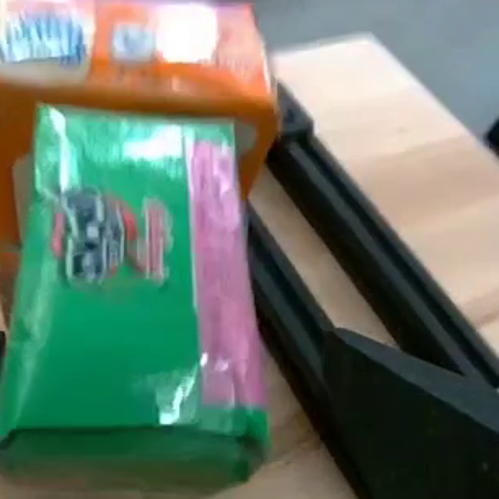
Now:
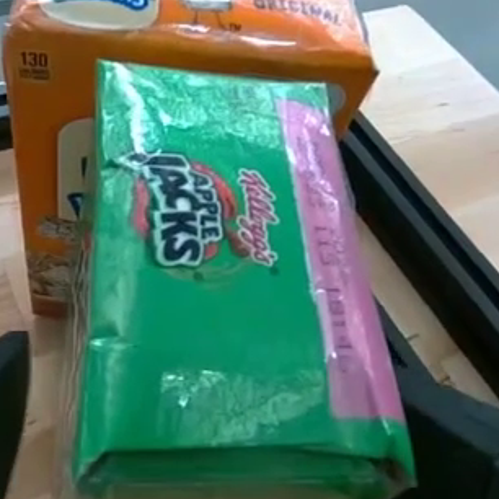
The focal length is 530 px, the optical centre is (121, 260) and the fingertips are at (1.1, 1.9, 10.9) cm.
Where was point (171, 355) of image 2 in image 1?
[73, 354]
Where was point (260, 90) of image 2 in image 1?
[172, 130]
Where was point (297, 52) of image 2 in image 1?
[206, 98]
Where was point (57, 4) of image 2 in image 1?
[4, 60]
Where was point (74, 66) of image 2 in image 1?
[19, 111]
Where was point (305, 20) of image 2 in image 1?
[215, 69]
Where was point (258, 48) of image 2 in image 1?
[173, 95]
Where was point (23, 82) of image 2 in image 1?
out of view
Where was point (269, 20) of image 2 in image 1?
[184, 70]
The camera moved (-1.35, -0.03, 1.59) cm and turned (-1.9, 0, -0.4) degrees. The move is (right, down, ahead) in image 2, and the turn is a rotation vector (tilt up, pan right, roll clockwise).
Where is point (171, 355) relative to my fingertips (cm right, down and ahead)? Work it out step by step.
In image 1: (73, 354)
Lens distortion: small
With the camera's turn undone = (73, 354) rotated by (1.9, 0, 0.4) degrees = (73, 336)
Shift in x = 73 − 171 = -98 px
Pixels from centre = 73 − 121 = -48 px
Depth = (focal length × move right − pixels from centre × move ahead) ÷ shift = (530 × (-1.35) − (-48) × 1.59) ÷ (-98) = (-715.5 − (-76.32)) ÷ (-98) = -639.18 ÷ (-98) = 6.5 cm
Right of the camera = (x − centre x) × depth ÷ focal length = (171 − 121) × 6.5 ÷ 530 = 0.6 cm
Down from the camera = (y − centre y) × depth ÷ focal length = (355 − 260) × 6.5 ÷ 530 = 1.2 cm
Offset = (right, down, depth) − fingertips = (0.6, 1.2, 6.5) − (1.1, 1.9, 10.9) = (-0.5, -0.7, -4.4) cm
Between the fingers? no
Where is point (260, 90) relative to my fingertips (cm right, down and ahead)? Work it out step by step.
In image 1: (172, 130)
Lens distortion: small
With the camera's turn undone = (172, 130) rotated by (1.9, 0, 0.4) degrees = (173, 112)
Shift in x = 173 − 260 = -87 px
Pixels from centre = 173 − 121 = 52 px
Depth = (focal length × move right − pixels from centre × move ahead) ÷ shift = (530 × (-1.35) − 52 × 1.59) ÷ (-87) = (-715.5 − 82.68) ÷ (-87) = -798.18 ÷ (-87) = 9.2 cm
Right of the camera = (x − centre x) × depth ÷ focal length = (260 − 121) × 9.2 ÷ 530 = 2.4 cm
Down from the camera = (y − centre y) × depth ÷ focal length = (90 − 260) × 9.2 ÷ 530 = -3.0 cm
Offset = (right, down, depth) − fingertips = (2.4, -3.0, 9.2) − (1.1, 1.9, 10.9) = (1.3, -4.9, -1.7) cm
Between the fingers? no
